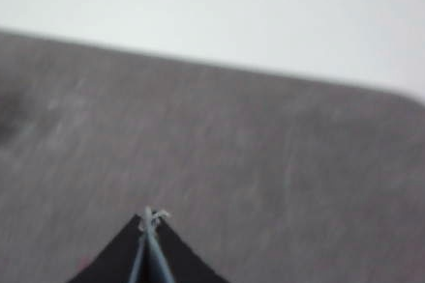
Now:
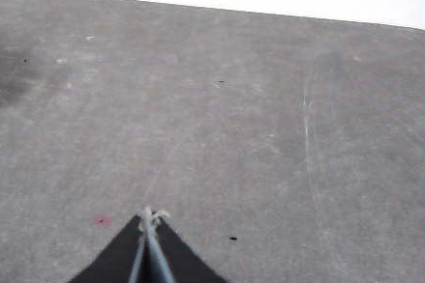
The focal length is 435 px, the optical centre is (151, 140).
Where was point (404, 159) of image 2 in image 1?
[379, 214]
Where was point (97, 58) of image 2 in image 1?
[87, 104]
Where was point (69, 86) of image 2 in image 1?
[59, 130]
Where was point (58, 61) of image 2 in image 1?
[49, 105]
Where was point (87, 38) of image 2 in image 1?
[79, 83]
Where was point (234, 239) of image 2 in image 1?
out of view
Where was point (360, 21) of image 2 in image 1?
[339, 80]
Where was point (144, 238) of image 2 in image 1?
on the gripper
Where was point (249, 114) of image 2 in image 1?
[232, 164]
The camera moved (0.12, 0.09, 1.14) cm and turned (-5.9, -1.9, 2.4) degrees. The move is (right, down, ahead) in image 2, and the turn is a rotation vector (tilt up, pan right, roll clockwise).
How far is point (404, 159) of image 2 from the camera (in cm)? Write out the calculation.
Match in image 1: (379, 214)
Lens distortion: small
With the camera's turn undone = (379, 214) rotated by (5.9, 1.9, -2.4) degrees = (397, 160)
Parallax in x = 397 - 404 = -7 px, too small to triangulate
Depth by eye ≈ 38.7 cm
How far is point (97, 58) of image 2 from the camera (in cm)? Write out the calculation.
Match in image 1: (87, 104)
Lens distortion: small
With the camera's turn undone = (87, 104) rotated by (5.9, 1.9, -2.4) degrees = (99, 61)
Parallax in y = 61 - 58 = 3 px, too small to triangulate
Depth by eye ≈ 51.9 cm
